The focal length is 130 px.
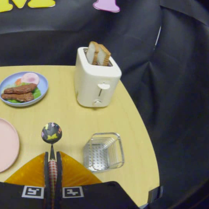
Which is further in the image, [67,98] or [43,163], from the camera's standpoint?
[67,98]

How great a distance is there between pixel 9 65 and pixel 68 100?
53.8 cm

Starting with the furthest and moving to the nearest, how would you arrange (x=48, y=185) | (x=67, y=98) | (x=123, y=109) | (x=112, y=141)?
(x=123, y=109) → (x=67, y=98) → (x=112, y=141) → (x=48, y=185)

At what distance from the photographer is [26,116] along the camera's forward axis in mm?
353

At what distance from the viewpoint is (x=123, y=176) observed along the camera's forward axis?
1.047 feet

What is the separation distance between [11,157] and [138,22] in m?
1.05

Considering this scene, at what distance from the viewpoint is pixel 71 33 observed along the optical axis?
603 mm

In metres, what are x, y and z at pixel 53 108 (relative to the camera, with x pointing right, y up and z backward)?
(-0.179, -0.017, -0.414)

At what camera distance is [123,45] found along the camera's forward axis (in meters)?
0.79

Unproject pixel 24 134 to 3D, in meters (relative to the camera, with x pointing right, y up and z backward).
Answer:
(-0.230, -0.108, -0.313)

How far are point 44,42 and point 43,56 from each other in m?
0.10

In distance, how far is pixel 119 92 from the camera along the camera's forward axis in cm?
58.6

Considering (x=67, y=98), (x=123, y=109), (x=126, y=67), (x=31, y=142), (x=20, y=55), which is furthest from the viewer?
(x=126, y=67)

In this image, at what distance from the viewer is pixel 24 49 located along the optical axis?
55.6 cm

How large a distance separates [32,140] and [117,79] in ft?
1.11

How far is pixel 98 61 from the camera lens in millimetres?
438

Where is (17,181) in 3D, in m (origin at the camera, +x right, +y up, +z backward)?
(-0.057, -0.071, -0.061)

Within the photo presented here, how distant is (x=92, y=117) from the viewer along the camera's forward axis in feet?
1.45

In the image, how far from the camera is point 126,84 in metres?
1.05

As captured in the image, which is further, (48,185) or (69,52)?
(69,52)

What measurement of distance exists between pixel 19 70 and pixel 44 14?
0.40 m

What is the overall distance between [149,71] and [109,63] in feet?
2.14

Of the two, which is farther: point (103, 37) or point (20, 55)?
point (103, 37)
